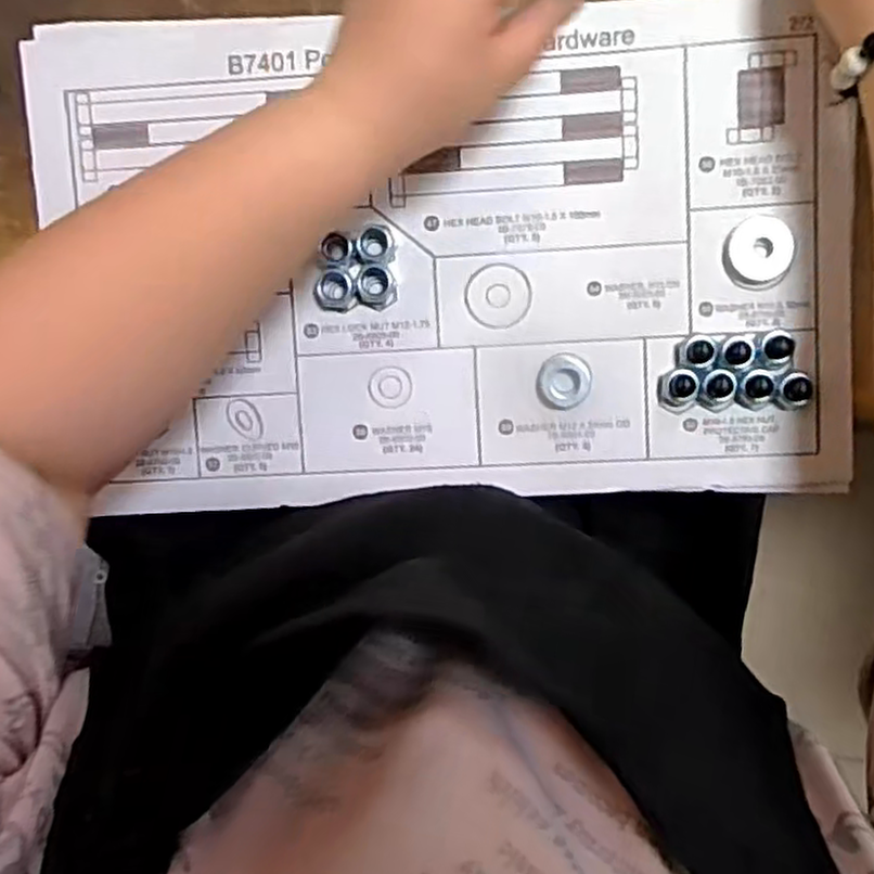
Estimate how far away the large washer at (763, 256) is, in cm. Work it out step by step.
Opposite edges: (722, 252), (795, 251)
True span ≈ 3.4 cm
Span in the image = √((795 − 722)² + (252 − 251)²) = 73 px
Focal length ≈ 780 px
Distance from the camera = focal length × true span ÷ span in the image = 780 × 3.4 ÷ 73 = 36.3 cm
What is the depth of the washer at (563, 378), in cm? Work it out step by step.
Opposite edges: (564, 353), (564, 410)
True span ≈ 2.7 cm
Span in the image = 410 − 353 = 57 px
Distance from the camera = focal length × true span ÷ span in the image = 780 × 2.7 ÷ 57 = 36.9 cm
